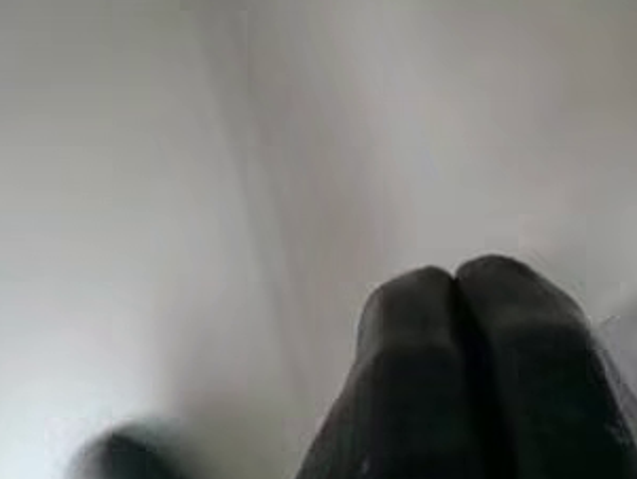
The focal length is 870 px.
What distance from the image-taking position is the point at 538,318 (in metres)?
0.074

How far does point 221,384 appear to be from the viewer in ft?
2.061

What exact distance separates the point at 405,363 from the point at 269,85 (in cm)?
61.5

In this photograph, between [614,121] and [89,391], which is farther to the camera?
[614,121]

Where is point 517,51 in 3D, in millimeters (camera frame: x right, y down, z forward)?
(187, -176, 797)

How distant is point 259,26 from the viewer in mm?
681

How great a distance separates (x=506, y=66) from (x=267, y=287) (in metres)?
0.324

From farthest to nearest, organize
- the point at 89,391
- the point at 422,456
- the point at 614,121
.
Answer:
the point at 614,121 → the point at 89,391 → the point at 422,456

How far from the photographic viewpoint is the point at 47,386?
0.604m

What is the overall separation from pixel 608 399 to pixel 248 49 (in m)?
0.633

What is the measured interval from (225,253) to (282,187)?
0.067 metres

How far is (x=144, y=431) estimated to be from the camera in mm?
616

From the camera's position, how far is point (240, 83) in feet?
2.173

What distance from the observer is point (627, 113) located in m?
0.806

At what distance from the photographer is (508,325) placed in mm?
74

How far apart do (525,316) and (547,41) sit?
2.559ft

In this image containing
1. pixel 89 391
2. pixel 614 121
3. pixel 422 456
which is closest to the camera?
pixel 422 456

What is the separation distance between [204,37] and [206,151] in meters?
0.090

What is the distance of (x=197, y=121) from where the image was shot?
64.7 cm

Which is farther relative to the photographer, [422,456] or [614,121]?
[614,121]

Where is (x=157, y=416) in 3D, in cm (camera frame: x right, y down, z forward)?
(-11.2, 12.4, 61.7)

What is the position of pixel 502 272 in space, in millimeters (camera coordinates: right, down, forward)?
(19, 3, 87)
